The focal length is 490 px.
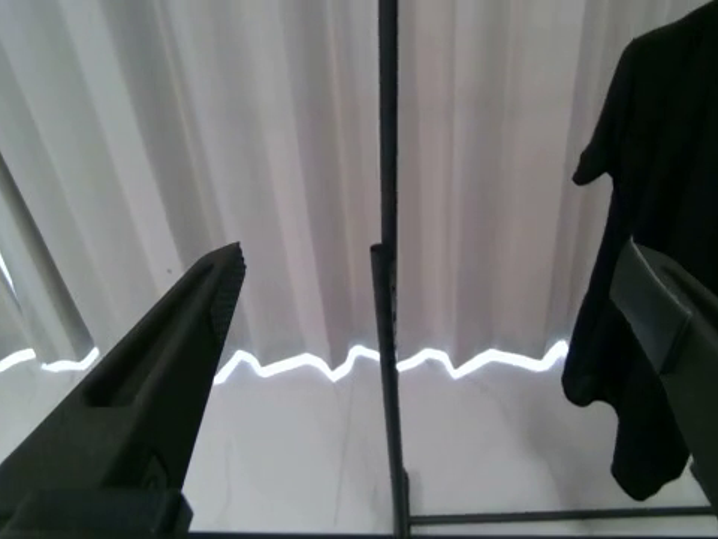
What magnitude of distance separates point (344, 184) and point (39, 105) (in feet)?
2.43

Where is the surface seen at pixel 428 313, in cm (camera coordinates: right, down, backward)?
(21.0, 13.4, -145.6)

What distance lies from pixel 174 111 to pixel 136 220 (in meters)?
0.33

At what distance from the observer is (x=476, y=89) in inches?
43.19

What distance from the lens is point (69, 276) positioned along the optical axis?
1.45m

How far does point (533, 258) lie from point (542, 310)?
0.605 feet

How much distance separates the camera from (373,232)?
1.32m

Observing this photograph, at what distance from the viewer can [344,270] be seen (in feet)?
4.64

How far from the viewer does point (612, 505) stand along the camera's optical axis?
109.3 centimetres

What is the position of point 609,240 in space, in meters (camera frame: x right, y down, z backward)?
(0.377, -0.044, -0.710)

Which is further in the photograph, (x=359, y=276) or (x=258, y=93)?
(x=359, y=276)

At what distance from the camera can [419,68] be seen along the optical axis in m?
1.10

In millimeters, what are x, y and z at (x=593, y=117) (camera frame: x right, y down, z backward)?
(542, -352, -1097)

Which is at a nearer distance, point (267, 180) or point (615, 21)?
point (615, 21)

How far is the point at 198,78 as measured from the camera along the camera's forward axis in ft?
3.74

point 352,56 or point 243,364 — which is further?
point 243,364

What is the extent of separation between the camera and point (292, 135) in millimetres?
1194

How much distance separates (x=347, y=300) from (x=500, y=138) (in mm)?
634

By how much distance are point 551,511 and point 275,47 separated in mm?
1222

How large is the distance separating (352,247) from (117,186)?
24.61 inches

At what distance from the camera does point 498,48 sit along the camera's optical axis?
1.05 metres
